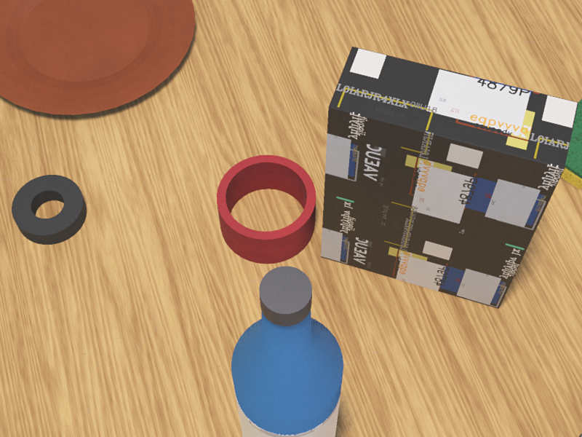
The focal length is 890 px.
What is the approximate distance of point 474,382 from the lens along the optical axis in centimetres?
79.1

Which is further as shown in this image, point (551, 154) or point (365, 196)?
point (365, 196)

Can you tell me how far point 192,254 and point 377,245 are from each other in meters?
0.182

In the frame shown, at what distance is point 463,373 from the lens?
0.795 meters

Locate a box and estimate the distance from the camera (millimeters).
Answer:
(438, 174), 678 millimeters

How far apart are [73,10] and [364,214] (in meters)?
0.460

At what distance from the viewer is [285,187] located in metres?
0.883

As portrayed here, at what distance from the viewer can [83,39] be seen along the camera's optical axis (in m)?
0.989

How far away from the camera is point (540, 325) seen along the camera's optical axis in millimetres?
818

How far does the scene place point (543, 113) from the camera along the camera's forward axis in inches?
25.50

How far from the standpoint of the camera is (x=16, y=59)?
0.971 m

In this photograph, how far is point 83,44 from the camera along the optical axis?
0.986 metres

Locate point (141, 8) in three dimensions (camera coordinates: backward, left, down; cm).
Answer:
(-101.2, 16.9, -23.8)

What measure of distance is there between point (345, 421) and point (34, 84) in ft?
1.588

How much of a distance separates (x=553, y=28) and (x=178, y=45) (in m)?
0.418

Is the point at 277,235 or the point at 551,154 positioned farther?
the point at 277,235

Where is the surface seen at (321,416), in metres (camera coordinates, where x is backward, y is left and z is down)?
(-0.606, -0.021, 0.135)
